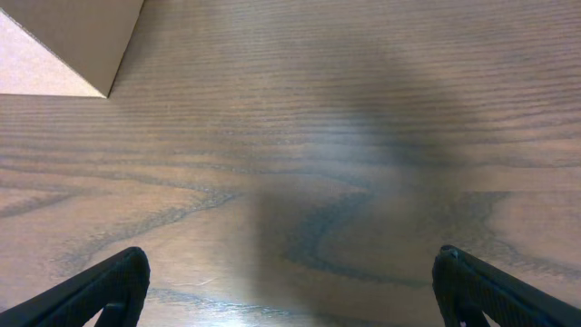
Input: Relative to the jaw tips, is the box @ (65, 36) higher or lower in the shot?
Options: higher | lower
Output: higher
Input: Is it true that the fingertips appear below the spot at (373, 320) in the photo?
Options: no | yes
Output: no
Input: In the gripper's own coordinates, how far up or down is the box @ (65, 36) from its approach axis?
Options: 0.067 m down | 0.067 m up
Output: 0.067 m up
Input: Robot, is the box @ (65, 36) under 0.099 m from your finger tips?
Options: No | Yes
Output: No
